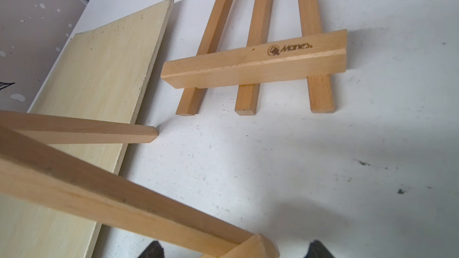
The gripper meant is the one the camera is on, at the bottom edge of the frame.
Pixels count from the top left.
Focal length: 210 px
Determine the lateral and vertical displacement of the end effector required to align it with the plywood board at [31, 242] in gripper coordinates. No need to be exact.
296 mm left, 181 mm down.
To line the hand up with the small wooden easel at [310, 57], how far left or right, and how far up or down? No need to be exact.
58 mm right, 63 mm up.
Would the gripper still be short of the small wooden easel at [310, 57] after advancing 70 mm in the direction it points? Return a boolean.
True
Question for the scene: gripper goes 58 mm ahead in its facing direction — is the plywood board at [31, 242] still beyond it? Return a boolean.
True
